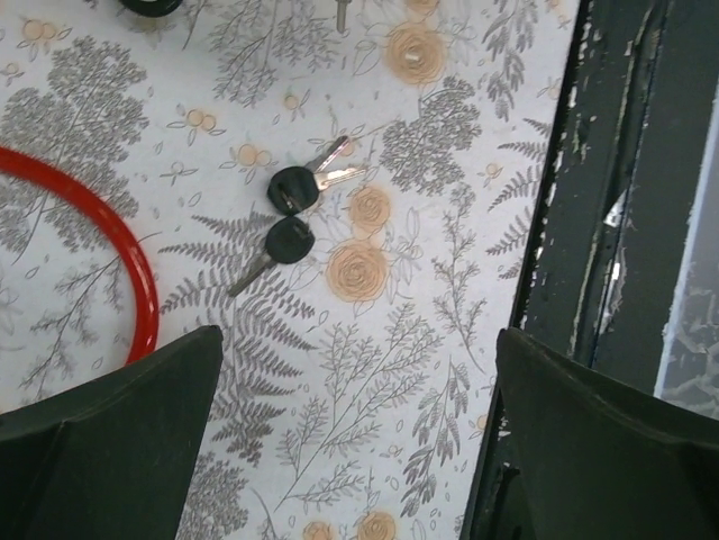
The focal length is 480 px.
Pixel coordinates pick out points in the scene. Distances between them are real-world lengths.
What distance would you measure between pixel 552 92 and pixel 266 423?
11.64 inches

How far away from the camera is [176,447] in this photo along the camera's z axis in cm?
11.5

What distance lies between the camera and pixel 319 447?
310mm

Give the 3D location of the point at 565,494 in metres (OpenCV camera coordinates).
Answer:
(0.042, 0.046, 0.098)

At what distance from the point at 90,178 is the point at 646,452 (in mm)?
297

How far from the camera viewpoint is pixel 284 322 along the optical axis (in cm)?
30.3

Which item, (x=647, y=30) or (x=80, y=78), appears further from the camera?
(x=647, y=30)

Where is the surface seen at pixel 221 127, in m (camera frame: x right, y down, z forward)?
(-0.083, -0.086, 0.292)

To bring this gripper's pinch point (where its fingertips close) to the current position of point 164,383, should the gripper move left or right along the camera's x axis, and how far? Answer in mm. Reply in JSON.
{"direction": "left", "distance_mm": 43}

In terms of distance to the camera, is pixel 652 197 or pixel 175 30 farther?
pixel 652 197

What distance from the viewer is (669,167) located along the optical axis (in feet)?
1.165

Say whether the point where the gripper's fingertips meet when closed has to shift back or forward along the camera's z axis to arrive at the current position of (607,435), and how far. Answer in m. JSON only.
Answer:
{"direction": "back", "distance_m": 0.068}

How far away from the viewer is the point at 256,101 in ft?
0.971

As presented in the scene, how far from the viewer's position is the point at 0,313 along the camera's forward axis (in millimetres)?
270

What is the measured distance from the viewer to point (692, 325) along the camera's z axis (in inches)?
14.32

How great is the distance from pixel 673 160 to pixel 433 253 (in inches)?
7.94

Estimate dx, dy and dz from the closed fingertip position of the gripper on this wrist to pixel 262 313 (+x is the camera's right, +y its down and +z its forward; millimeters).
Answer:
(-60, 6, 151)

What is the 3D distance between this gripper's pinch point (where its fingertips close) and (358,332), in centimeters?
16.5

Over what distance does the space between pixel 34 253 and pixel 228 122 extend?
0.133 m

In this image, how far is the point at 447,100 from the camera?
32.1 centimetres

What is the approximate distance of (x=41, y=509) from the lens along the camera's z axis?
0.067m

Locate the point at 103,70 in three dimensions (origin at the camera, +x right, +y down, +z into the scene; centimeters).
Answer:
(-14.7, -11.4, 27.8)

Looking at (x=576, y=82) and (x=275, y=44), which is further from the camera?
(x=576, y=82)

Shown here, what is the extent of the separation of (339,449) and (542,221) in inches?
8.23

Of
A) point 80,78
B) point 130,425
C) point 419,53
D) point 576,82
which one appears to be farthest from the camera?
point 576,82

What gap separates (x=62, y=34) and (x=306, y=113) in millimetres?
142

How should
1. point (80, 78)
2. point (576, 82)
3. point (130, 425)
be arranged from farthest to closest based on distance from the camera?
point (576, 82), point (80, 78), point (130, 425)
